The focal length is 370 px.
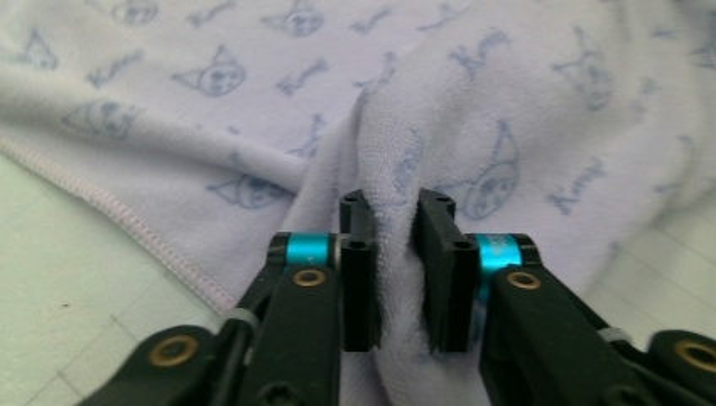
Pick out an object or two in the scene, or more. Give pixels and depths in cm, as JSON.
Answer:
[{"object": "towel", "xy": [509, 110], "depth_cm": 13.6}]

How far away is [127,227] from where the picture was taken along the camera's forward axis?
0.434 feet

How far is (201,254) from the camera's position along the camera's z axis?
5.15 inches

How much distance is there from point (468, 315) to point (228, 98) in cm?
13.5

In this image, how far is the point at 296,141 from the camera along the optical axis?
0.507ft

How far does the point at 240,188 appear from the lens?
0.469ft

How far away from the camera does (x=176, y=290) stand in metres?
0.12

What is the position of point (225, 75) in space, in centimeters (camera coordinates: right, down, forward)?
(-6.1, -5.8, 16.7)

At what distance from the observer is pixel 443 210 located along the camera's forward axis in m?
0.09

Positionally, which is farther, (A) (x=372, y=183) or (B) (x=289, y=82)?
(B) (x=289, y=82)

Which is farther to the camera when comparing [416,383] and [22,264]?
[22,264]

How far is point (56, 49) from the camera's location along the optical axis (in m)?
0.17

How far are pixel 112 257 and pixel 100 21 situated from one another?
4.83 inches

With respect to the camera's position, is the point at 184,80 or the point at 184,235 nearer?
the point at 184,235

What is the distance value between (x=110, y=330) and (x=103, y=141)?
2.91 inches

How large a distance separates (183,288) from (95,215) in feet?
0.15

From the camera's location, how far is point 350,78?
0.564ft

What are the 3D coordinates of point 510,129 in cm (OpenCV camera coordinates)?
(5.6, -2.7, 13.5)
